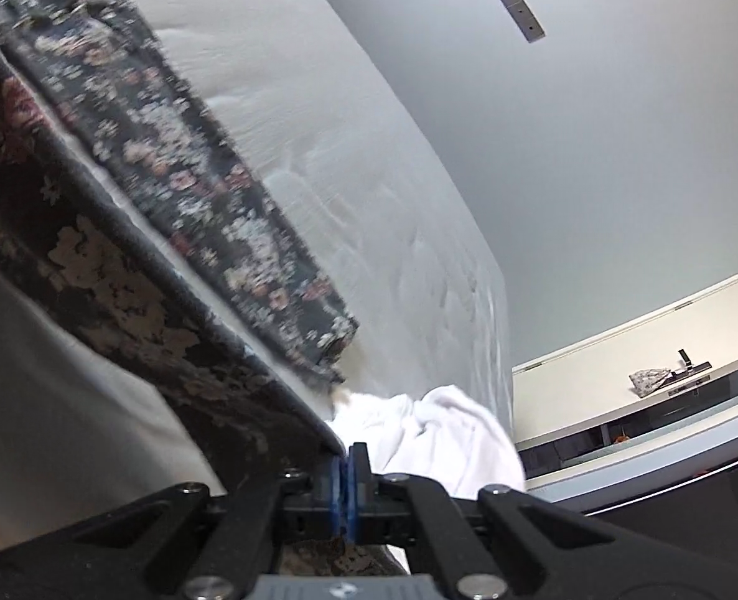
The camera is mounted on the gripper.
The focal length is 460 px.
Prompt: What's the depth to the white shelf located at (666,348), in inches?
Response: 67 inches, roughly.

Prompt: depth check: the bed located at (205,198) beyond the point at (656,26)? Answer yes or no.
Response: no

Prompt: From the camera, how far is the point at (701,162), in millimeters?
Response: It's about 1675 millimeters away.

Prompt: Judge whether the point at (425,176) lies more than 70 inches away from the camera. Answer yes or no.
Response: no

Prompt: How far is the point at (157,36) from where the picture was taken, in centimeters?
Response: That's 41 centimeters.

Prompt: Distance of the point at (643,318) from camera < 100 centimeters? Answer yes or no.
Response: no

